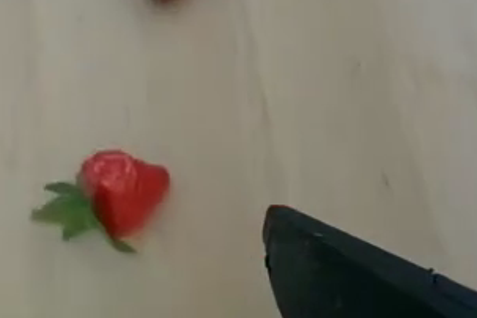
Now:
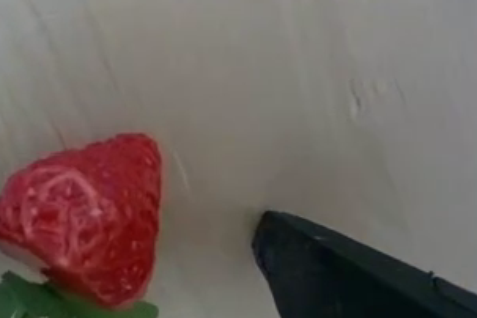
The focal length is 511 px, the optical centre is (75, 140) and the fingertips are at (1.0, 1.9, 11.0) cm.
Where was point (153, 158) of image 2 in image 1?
[170, 175]
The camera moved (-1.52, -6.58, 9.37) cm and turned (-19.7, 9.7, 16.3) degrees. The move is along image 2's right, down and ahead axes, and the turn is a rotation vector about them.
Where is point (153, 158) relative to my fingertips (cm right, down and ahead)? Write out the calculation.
Same point in image 1: (170, 175)
Lens distortion: small
Corrected for the turn = (170, 175) rotated by (19.7, -9.7, -16.3) degrees = (65, -18)
Disparity in y = -18 - 158 = -176 px
Pixels from centre = -18 - 140 = -158 px
Depth = (focal length * move down - pixels from centre * move ahead) / disparity = (511 * (-6.58) - (-158) * 9.37) / (-176) = (-3362.38 - (-1480.46)) / (-176) = -1881.92 / (-176) = 10.7 cm
Right of the camera = (x - centre x) * depth / focal length = (153 - 75) * 10.7 / 511 = 1.6 cm
Down from the camera = (y - centre y) * depth / focal length = (158 - 140) * 10.7 / 511 = 0.4 cm
Offset = (right, down, depth) - fingertips = (1.6, 0.4, 10.7) - (1.0, 1.9, 11.0) = (0.6, -1.5, -0.3) cm
Between the fingers? maybe
